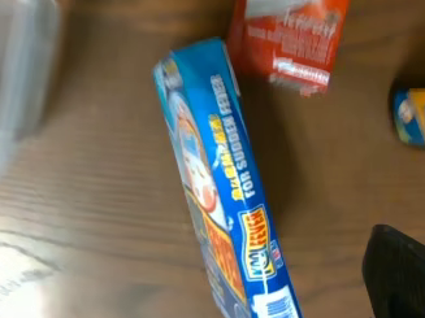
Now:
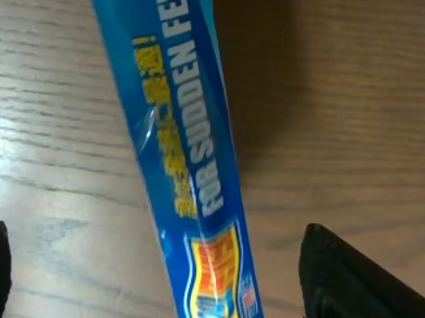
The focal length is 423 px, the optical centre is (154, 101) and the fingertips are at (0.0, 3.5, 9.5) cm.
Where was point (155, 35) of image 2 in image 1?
[218, 114]
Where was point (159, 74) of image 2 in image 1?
[221, 130]
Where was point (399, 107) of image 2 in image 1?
[364, 182]
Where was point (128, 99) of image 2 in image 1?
[205, 144]
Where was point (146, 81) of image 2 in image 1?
[215, 133]
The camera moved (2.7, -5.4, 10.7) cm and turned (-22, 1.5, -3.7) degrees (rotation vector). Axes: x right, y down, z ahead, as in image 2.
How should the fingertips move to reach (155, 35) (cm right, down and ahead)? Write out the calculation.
Same point in image 1: (218, 114)
Lens distortion: small
With the camera's turn undone = (218, 114) rotated by (22, -1.5, 3.7) degrees = (215, -50)
Disparity in y = -50 - 35 = -85 px
Pixels from centre = -50 - 101 = -151 px
Depth = (focal length × move down - pixels from centre × move ahead) / disparity = (423 × (-5.4) - (-151) × 10.7) / (-85) = (-2284.2 - (-1615.7)) / (-85) = -668.5 / (-85) = 7.9 cm
Right of the camera = (x - centre x) × depth / focal length = (155 - 154) × 7.9 / 423 = 0.0 cm
Down from the camera = (y - centre y) × depth / focal length = (35 - 101) × 7.9 / 423 = -1.2 cm
Offset = (right, down, depth) - fingertips = (0.0, -1.2, 7.9) - (0.0, 3.5, 9.5) = (0.0, -4.7, -1.6) cm
Between the fingers? no
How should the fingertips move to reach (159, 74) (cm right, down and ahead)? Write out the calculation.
Same point in image 1: (221, 130)
Lens distortion: small
With the camera's turn undone = (221, 130) rotated by (22, -1.5, 3.7) degrees = (216, -33)
Disparity in y = -33 - 74 = -107 px
Pixels from centre = -33 - 101 = -134 px
Depth = (focal length × move down - pixels from centre × move ahead) / disparity = (423 × (-5.4) - (-134) × 10.7) / (-107) = (-2284.2 - (-1433.8)) / (-107) = -850.4 / (-107) = 7.9 cm
Right of the camera = (x - centre x) × depth / focal length = (159 - 154) × 7.9 / 423 = 0.1 cm
Down from the camera = (y - centre y) × depth / focal length = (74 - 101) × 7.9 / 423 = -0.5 cm
Offset = (right, down, depth) - fingertips = (0.1, -0.5, 7.9) - (0.0, 3.5, 9.5) = (0.1, -4.0, -1.6) cm
Between the fingers? no
